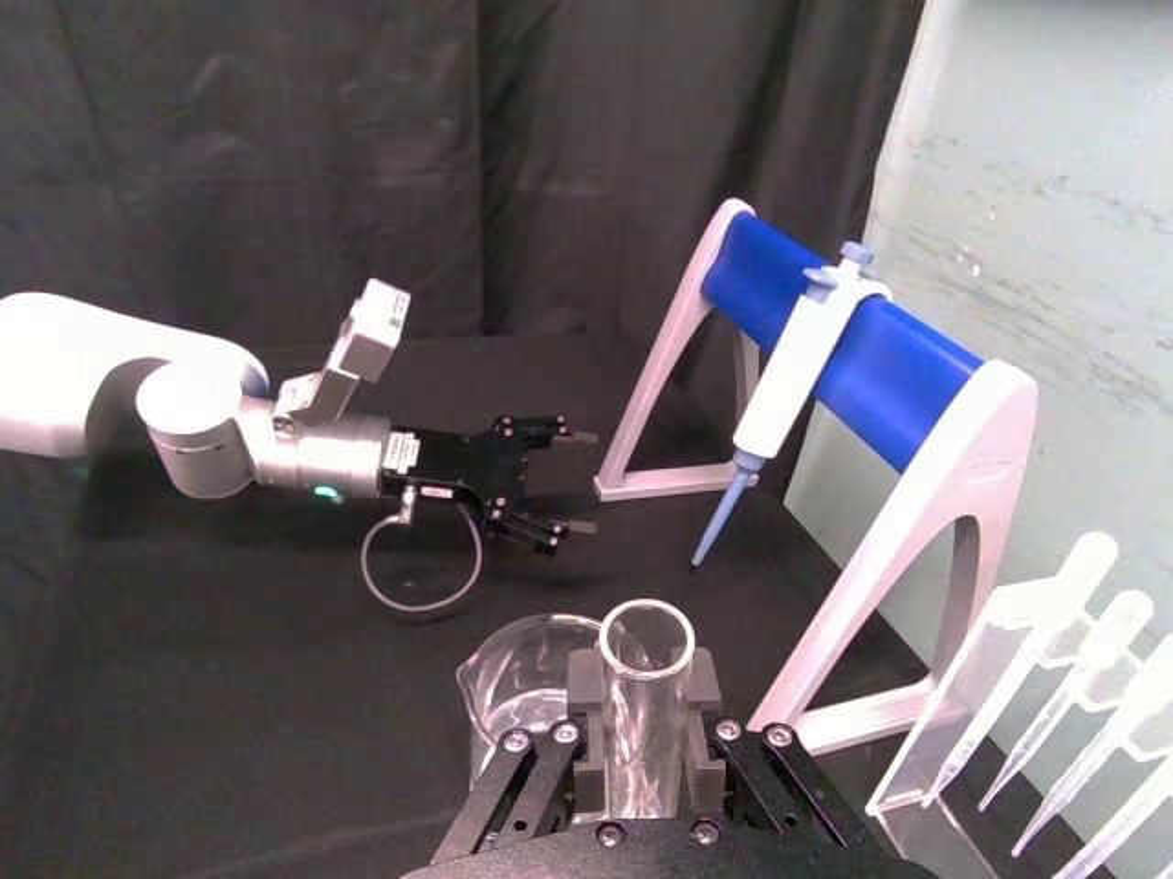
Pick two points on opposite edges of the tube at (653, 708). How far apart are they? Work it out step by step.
True size ≈ 1.6 cm
Endpoints: (603, 708), (686, 708)
Apparent size = 686 − 603 = 83 px
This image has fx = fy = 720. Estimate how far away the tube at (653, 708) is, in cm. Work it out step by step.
Distance from the camera = focal length × true size ÷ apparent size = 720 × 1.6 ÷ 83 = 13.9 cm
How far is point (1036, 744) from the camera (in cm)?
35.0
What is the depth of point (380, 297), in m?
0.38
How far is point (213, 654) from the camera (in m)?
0.48
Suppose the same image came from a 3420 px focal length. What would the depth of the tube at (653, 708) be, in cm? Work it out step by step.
Distance from the camera = focal length × true size ÷ apparent size = 3420 × 1.6 ÷ 83 = 65.9 cm
